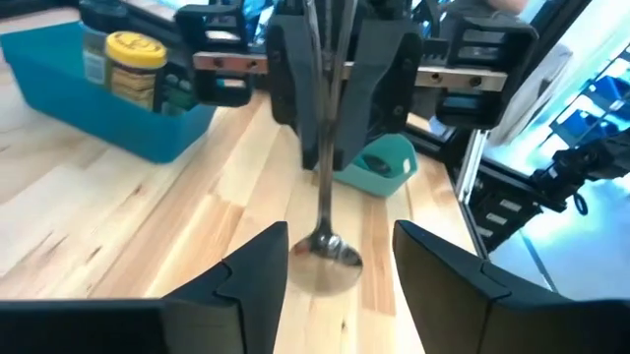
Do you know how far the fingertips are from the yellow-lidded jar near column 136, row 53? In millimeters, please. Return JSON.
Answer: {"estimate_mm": 279}
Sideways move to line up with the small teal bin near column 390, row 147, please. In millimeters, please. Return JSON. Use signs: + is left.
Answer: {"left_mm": -103}
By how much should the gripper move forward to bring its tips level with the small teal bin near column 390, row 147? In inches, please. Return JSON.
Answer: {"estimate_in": 15.4}
